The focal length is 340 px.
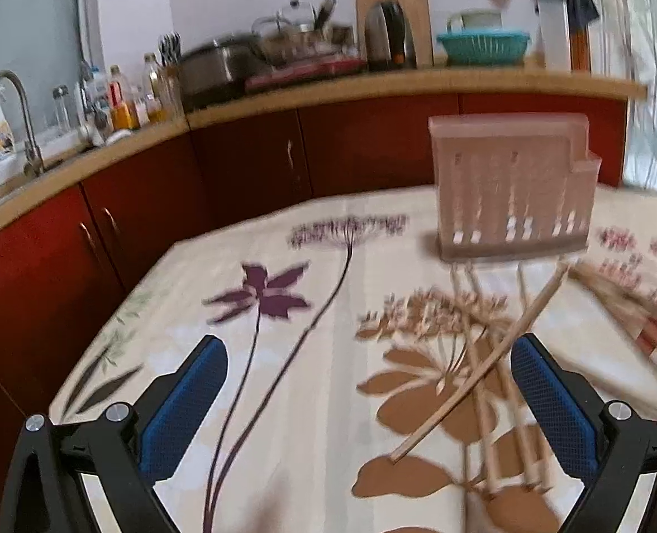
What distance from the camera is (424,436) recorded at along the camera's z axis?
19.6 centimetres

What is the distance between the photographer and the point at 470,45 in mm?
738

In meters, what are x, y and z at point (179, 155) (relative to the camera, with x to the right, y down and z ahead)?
(-0.416, -0.293, 0.847)

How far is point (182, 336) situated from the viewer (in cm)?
33.4

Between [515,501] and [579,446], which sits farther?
[515,501]

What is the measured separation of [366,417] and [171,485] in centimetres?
15.3

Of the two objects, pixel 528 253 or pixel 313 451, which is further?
pixel 528 253

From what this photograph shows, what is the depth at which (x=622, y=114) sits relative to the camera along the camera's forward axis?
0.449 metres

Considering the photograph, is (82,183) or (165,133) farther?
(165,133)

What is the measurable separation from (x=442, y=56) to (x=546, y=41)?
383 millimetres

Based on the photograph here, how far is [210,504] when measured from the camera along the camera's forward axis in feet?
0.582

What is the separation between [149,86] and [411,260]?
1.104 m

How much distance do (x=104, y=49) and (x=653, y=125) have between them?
7.666 ft

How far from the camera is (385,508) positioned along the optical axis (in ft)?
0.531

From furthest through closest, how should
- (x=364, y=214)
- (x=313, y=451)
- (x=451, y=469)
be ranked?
1. (x=364, y=214)
2. (x=313, y=451)
3. (x=451, y=469)

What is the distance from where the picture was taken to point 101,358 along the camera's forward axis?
322 millimetres

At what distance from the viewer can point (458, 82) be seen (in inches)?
21.83

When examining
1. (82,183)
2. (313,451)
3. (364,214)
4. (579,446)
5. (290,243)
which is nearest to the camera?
(579,446)

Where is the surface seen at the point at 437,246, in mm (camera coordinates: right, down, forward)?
(128, -23, 391)

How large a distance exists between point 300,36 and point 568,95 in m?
0.683

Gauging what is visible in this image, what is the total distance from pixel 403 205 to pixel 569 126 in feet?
0.944

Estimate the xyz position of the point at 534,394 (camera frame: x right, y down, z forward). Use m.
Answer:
(0.062, 0.041, 0.087)

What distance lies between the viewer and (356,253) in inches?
16.17
